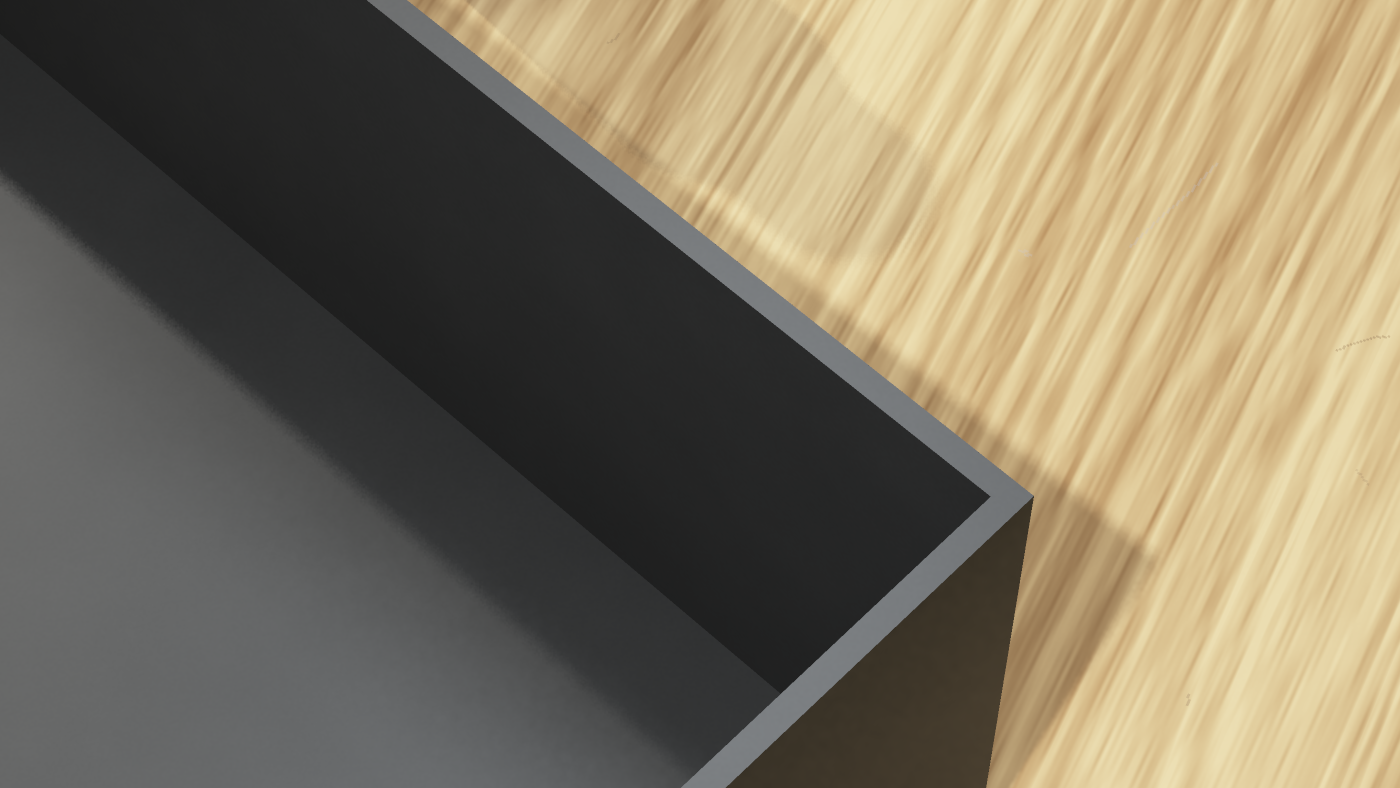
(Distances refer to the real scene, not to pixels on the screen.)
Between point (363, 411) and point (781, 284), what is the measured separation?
86mm

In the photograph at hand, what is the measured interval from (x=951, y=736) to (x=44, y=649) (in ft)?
0.577

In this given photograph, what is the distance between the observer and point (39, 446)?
69.1 centimetres

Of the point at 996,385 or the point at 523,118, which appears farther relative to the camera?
the point at 996,385

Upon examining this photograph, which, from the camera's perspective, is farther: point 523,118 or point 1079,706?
point 1079,706

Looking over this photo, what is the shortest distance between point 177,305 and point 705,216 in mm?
105

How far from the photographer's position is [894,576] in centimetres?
59.5

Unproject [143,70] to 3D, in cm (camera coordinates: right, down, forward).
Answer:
(-10.6, -6.2, 69.7)

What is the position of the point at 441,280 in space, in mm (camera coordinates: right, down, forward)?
(-46, -20, 655)

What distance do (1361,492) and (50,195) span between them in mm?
262

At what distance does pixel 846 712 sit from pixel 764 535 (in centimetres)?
8.1

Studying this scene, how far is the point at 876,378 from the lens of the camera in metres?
0.562

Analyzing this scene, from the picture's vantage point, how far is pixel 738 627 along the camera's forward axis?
2.159 feet

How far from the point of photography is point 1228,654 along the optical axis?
672mm

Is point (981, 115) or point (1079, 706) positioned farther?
point (981, 115)

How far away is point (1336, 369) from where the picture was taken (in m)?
0.705

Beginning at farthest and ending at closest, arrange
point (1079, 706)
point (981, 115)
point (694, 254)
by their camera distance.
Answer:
point (981, 115) > point (1079, 706) > point (694, 254)

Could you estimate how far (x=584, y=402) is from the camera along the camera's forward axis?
0.643 metres

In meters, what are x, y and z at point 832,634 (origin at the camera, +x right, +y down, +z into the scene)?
(0.023, 0.041, 0.629)

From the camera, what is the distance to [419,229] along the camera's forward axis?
2.123ft

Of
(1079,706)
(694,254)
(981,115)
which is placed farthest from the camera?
(981,115)

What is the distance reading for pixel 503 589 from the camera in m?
0.675

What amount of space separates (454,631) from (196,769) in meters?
0.053
